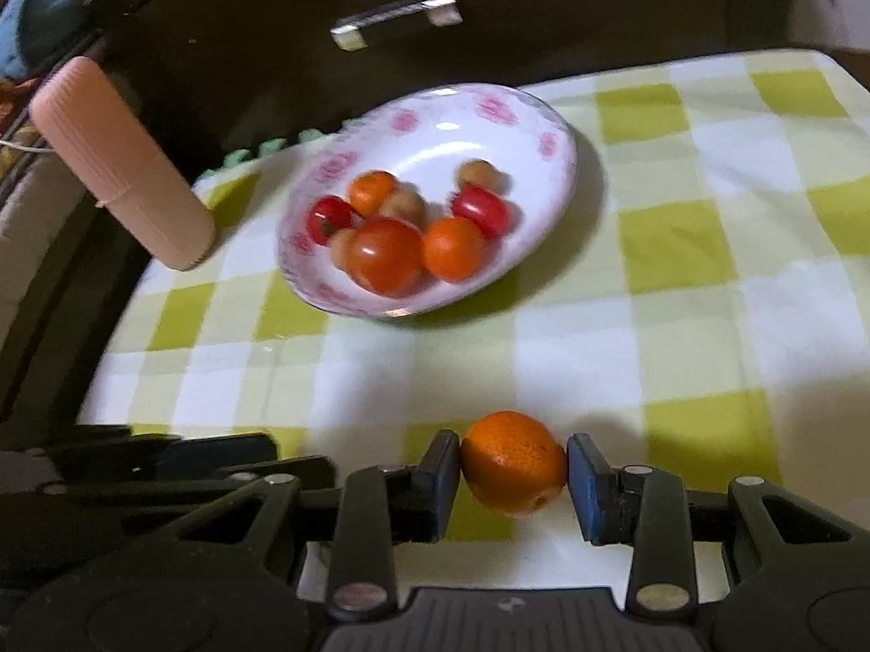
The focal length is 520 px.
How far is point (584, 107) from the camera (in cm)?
32.7
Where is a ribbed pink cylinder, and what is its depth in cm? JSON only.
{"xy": [119, 164], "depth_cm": 26.0}
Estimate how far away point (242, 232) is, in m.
0.359
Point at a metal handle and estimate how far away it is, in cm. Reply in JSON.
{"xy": [396, 18], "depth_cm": 30.0}
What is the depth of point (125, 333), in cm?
33.3
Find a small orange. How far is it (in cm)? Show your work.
Pixel: (515, 462)
Edges: (489, 414), (537, 510)
Apparent size = √((537 − 489)² + (510 − 414)²) = 107 px
Physical size ≈ 3.0 cm
Distance from the camera = focal length × physical size ÷ apparent size = 520 × 3.0 ÷ 107 = 14.6 cm
